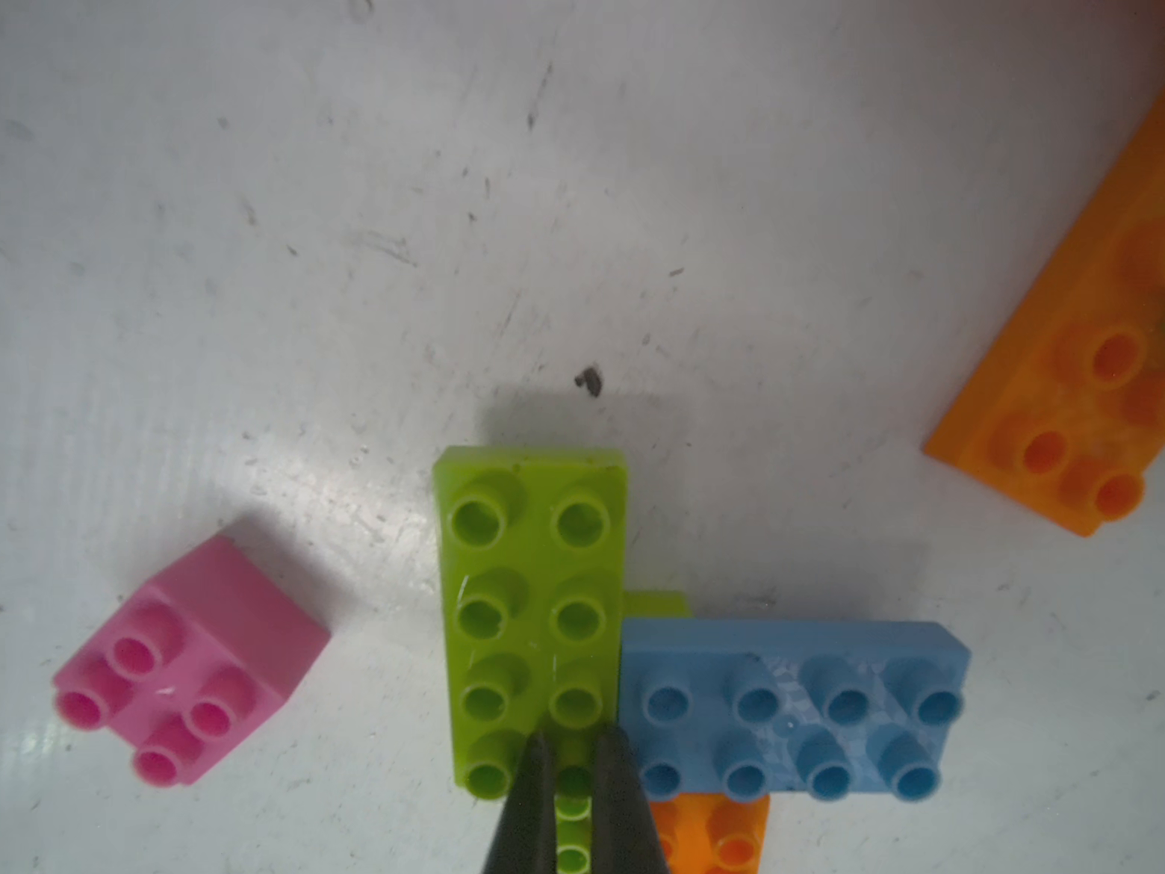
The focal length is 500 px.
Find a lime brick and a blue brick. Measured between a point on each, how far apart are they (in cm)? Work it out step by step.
Lime brick: pixel (530, 612), depth ≈ 8.2 cm
Blue brick: pixel (792, 707), depth ≈ 8.9 cm
Gap in the image plane ≈ 5.0 cm
Depth gap = 8.9 − 8.2 = 0.7 cm
Straight-line distance = √(gap in the image plane² + depth gap²) = √(5.0² + 0.7²) = 5.0 cm
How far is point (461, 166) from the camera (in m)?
0.08
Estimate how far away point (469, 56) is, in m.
0.08
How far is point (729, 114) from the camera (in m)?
0.08
